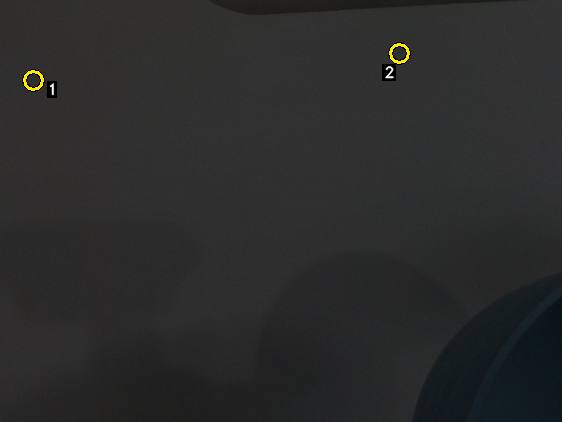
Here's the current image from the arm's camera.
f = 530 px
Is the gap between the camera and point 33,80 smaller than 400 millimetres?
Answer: yes
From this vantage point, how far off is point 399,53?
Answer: 412 millimetres
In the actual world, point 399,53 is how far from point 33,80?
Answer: 259 millimetres
